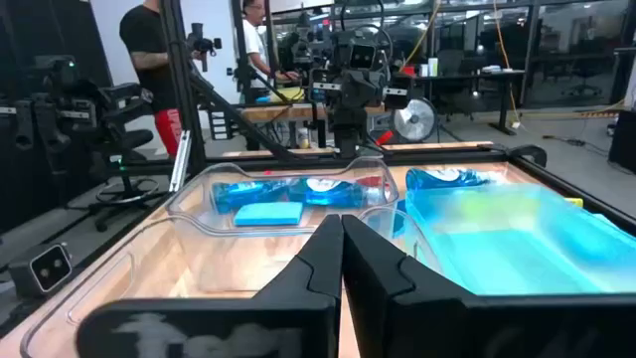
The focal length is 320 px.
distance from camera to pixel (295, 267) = 0.07 meters.
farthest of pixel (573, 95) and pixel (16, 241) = Pixel (573, 95).
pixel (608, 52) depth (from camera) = 3.84 meters.
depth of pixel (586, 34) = 3.82 meters.
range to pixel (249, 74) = 2.19 meters.
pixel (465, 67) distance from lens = 3.77 meters.
